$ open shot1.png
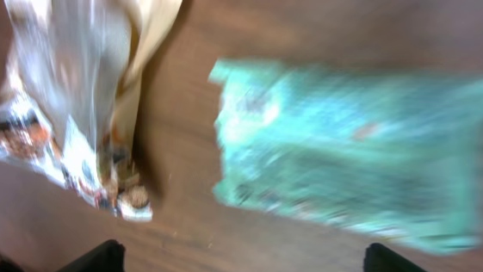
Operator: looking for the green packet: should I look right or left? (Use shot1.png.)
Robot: right
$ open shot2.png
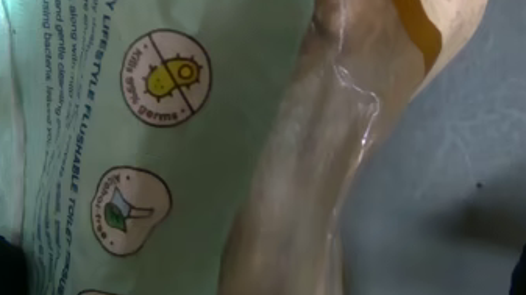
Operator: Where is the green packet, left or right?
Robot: left
